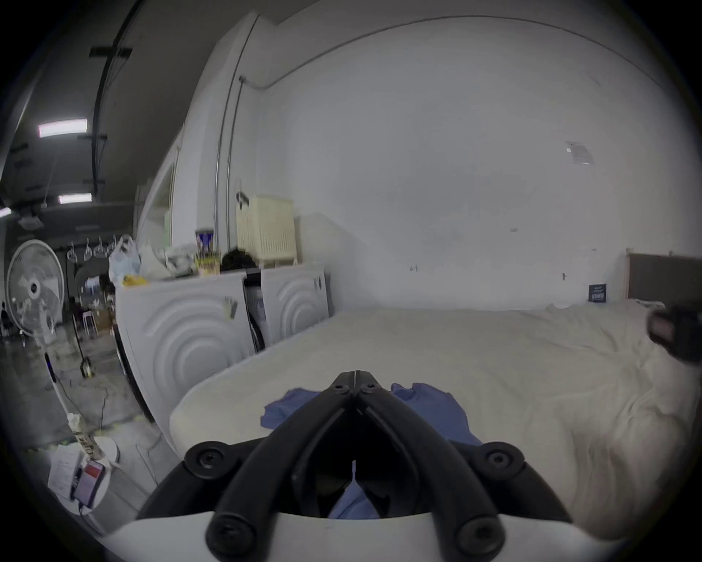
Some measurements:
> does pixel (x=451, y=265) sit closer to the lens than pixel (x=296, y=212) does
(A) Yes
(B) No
(A)
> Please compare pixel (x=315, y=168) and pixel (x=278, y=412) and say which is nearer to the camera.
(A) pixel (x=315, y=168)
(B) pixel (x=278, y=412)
(B)
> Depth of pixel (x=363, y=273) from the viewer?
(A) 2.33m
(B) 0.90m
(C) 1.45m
(C)
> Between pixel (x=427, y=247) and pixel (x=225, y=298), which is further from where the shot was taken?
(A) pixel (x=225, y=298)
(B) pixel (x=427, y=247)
(B)
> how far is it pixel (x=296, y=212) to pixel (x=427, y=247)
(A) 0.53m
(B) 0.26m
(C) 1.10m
(C)
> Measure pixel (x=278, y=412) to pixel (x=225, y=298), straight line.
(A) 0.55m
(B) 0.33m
(A)
